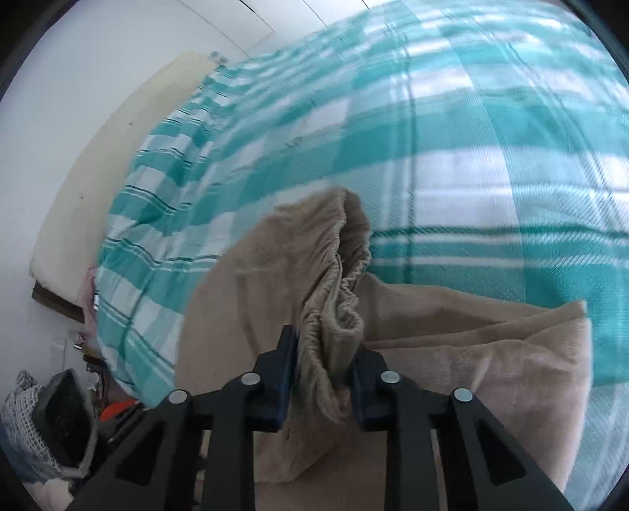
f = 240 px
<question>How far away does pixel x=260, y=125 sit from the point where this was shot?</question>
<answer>It's 45.4cm away.</answer>
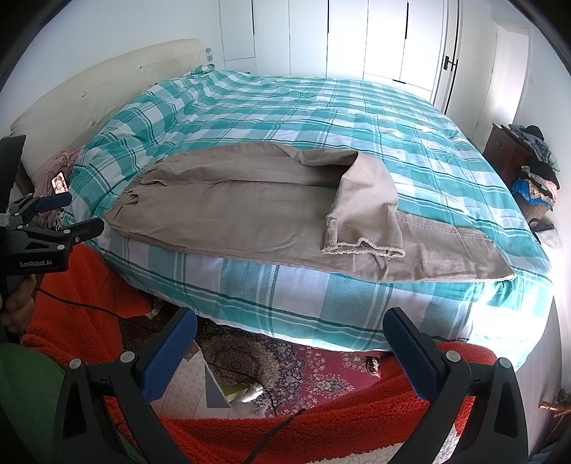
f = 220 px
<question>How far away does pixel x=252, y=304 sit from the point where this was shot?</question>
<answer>It's 33.4cm away.</answer>
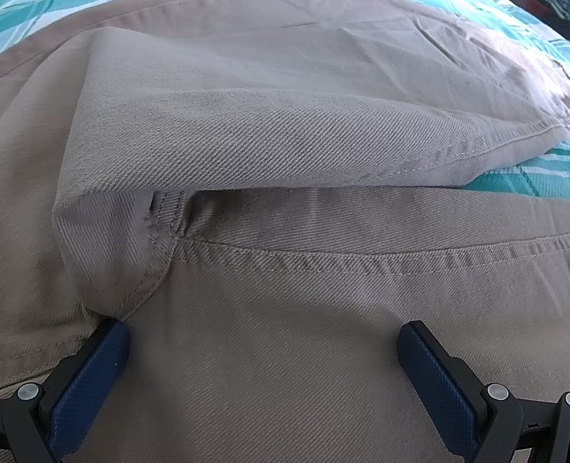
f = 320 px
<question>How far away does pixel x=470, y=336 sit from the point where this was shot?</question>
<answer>It's 9.3cm away.</answer>
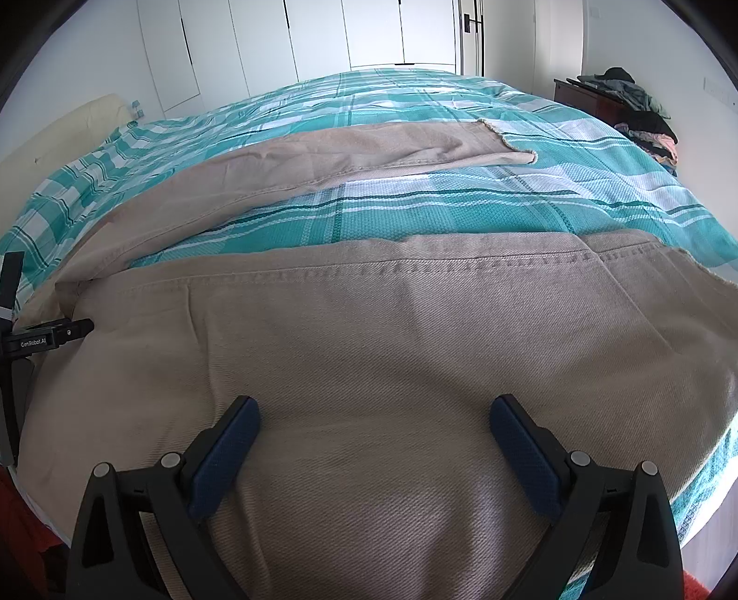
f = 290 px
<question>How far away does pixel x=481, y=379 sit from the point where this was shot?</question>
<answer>It's 11.2cm away.</answer>
